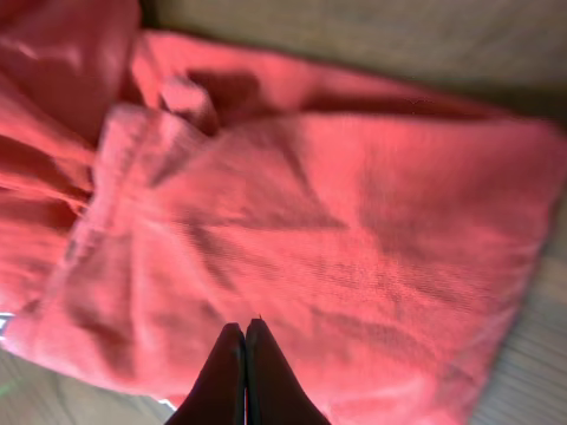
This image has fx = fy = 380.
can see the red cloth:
Yes
